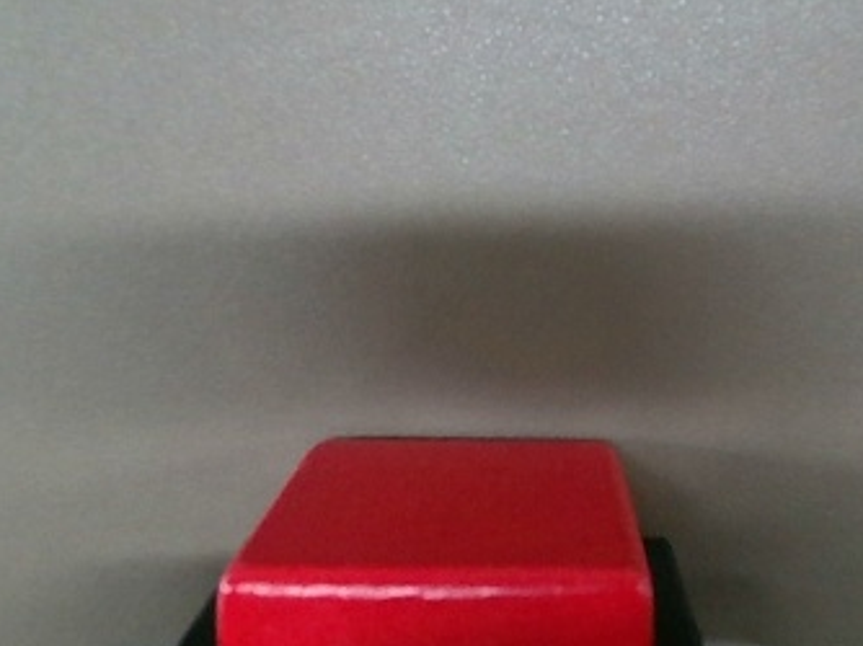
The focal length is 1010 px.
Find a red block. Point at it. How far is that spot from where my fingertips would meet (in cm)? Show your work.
Where the fingertips would meet: pixel (456, 590), depth ≈ 16.4 cm
Red block: pixel (440, 608), depth ≈ 11.2 cm
Ahead = object depth - fingertip depth = 11.2 - 16.4 = -5.2 cm
Right of the fingertips ≈ 0.1 cm
Down from the fingertips ≈ -1.8 cm
Distance = sqrt(ahead^2 + right^2 + down^2) = sqrt((-5.2)^2 + 0.1^2 + (-1.8)^2) = 5.5 cm
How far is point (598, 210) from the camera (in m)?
0.152
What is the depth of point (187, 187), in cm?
15.5
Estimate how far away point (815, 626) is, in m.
0.156
